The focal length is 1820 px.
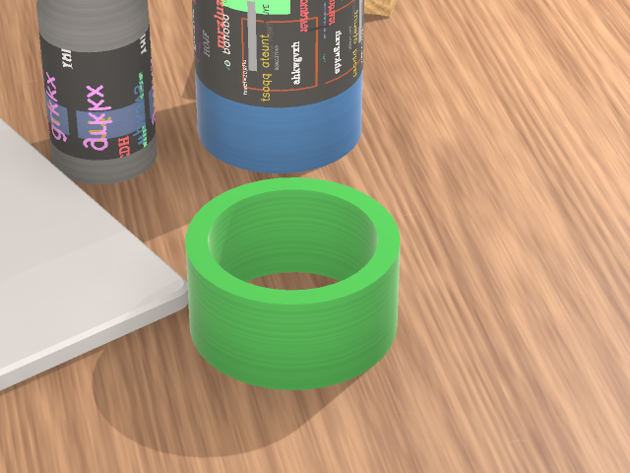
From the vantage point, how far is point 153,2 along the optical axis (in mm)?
1085

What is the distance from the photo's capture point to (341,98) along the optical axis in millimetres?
928

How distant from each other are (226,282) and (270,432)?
6.7 centimetres

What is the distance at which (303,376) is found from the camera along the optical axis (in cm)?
79.8

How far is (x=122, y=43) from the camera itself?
2.913 ft

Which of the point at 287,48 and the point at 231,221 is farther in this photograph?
the point at 287,48

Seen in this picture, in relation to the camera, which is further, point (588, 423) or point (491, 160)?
point (491, 160)

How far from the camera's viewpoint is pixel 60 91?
0.904 m

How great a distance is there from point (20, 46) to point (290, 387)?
0.338 meters

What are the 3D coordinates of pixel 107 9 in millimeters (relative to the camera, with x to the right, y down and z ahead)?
(-100, -109, 878)

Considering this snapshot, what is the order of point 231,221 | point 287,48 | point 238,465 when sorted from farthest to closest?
1. point 287,48
2. point 231,221
3. point 238,465

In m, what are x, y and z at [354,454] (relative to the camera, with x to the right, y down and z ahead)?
(0.017, 0.092, 0.768)

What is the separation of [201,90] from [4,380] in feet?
0.699

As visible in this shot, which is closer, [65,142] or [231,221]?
[231,221]

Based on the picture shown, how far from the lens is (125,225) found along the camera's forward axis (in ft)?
2.959

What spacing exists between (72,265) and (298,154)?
143 mm

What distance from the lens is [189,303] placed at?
82.1cm

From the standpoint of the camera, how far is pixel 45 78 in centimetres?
91.1

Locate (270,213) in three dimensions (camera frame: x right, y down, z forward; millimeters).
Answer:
(-21, -11, 849)

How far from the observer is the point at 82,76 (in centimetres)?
89.3

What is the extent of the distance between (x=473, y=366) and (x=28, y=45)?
1.209 ft

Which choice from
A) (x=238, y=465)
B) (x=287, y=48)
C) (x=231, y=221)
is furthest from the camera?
(x=287, y=48)

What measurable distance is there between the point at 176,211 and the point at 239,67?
7.8 centimetres
